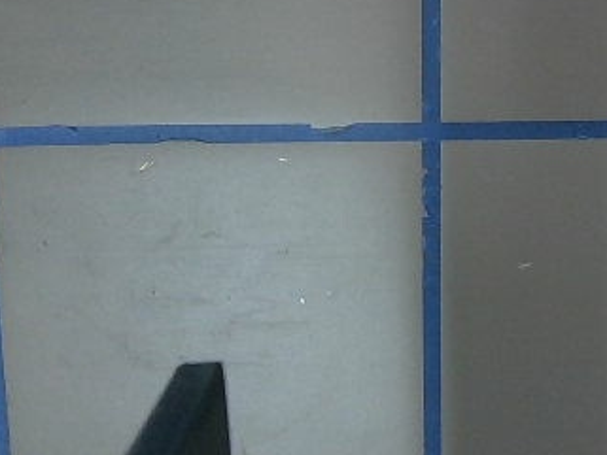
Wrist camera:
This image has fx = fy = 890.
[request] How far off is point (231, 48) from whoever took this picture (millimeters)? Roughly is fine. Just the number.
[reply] 468
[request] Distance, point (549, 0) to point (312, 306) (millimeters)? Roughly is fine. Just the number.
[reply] 207
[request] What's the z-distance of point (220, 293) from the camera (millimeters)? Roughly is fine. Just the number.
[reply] 496
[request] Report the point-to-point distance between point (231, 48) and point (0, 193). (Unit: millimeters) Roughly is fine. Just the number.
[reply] 147
